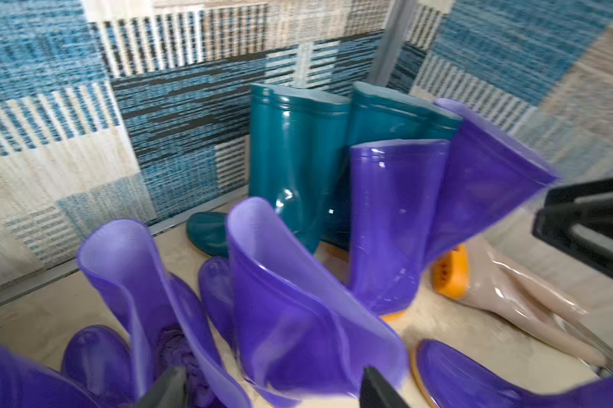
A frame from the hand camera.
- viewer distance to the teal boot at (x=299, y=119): 36.1 centimetres.
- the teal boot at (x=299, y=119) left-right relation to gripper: Right.
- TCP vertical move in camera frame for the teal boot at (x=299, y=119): Up.
